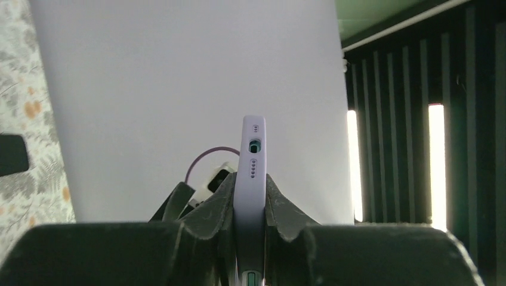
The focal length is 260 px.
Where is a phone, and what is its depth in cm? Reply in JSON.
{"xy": [252, 169], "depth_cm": 10.9}
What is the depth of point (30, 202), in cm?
53.2
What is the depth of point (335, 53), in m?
0.932
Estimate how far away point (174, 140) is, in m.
0.811
